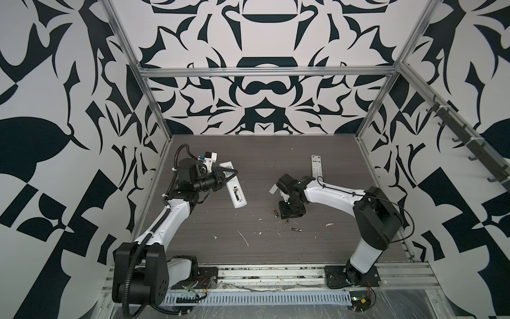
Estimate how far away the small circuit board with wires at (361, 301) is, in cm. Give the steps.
Physical size ≈ 6.8 cm
Endpoints: (351, 301), (371, 301)
Size in pixels = 371 - 351 = 20 px
Focal length ≈ 200 px
Distance from the camera = focal length × physical size / size in pixels = 200 × 6.8 / 20 = 68.0 cm
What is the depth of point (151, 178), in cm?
108.7
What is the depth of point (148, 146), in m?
1.07
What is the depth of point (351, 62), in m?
0.95
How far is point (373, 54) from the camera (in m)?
0.91
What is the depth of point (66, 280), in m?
0.59
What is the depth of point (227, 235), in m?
0.86
